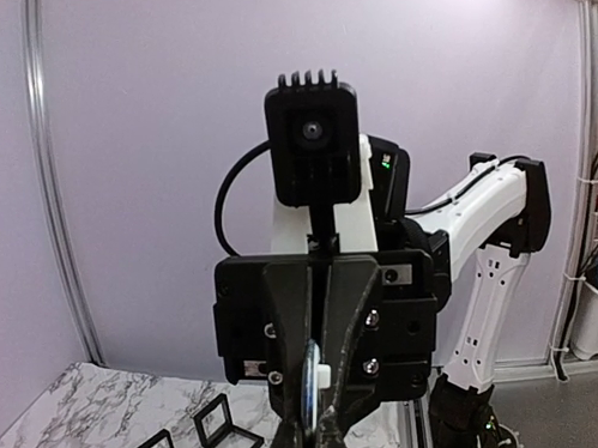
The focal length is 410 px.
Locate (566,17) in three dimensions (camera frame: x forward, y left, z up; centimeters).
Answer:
(52.5, -44.8, 34.9)

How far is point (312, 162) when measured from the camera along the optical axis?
16.0cm

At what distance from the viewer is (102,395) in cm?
69.7

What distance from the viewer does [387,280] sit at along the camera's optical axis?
7.03 inches

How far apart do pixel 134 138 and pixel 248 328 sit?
63.5 cm

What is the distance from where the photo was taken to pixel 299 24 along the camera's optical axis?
23.96 inches

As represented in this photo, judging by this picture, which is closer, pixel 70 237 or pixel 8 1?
pixel 8 1

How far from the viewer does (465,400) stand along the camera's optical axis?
47.3 cm

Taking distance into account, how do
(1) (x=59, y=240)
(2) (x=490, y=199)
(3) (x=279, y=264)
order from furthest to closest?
1. (1) (x=59, y=240)
2. (2) (x=490, y=199)
3. (3) (x=279, y=264)

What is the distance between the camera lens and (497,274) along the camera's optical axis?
0.46 m

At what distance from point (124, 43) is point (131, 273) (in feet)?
1.50

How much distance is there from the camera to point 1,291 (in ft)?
2.03

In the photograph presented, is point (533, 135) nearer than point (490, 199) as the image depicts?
No

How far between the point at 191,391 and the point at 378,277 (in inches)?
26.63

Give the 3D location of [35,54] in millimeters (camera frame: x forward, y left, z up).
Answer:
(672, 544, 348)

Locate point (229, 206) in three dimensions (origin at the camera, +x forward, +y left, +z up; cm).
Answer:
(71.9, 12.3, 3.1)

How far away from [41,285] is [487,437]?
887mm

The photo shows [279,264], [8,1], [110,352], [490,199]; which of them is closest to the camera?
[279,264]

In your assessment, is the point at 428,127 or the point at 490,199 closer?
the point at 490,199

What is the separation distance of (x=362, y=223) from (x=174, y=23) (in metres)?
0.62

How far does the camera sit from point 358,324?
0.14m

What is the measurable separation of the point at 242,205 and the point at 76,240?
0.40m

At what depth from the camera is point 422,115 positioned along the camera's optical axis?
0.62 m
